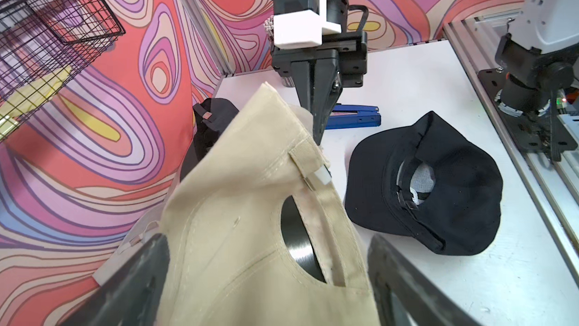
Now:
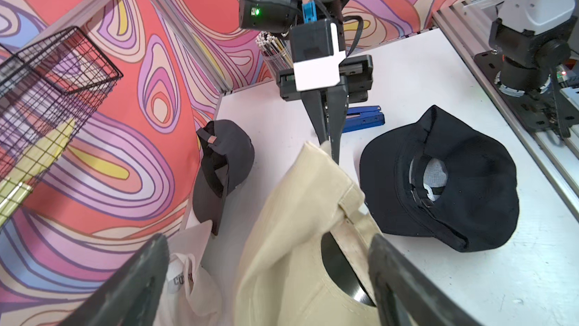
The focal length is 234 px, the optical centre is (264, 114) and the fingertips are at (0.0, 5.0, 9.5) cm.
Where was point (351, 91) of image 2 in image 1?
[344, 72]
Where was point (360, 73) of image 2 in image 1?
[353, 51]
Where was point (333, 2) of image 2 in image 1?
out of view
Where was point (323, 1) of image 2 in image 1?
out of view
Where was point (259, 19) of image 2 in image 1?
out of view
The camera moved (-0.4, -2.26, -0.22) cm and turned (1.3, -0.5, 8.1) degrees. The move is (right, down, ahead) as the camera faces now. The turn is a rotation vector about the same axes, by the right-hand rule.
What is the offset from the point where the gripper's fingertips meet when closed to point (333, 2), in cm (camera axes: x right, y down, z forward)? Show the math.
In image 1: out of view, so can't triangulate
Depth by eye ≈ 26.8 cm
Right of the camera ≈ 7.9 cm
Down from the camera ≈ -12.0 cm
From the fingertips = (right, down, depth) - fingertips = (7.9, -12.0, 26.8) - (0.0, 5.0, 9.5) = (7.9, -17.0, 17.3) cm
Between the fingers? no
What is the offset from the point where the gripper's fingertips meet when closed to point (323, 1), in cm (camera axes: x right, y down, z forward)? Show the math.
In image 1: out of view, so can't triangulate
Depth by eye ≈ 26.0 cm
Right of the camera ≈ 6.6 cm
Down from the camera ≈ -11.8 cm
From the fingertips = (right, down, depth) - fingertips = (6.6, -11.8, 26.0) - (0.0, 5.0, 9.5) = (6.6, -16.8, 16.5) cm
Between the fingers? no
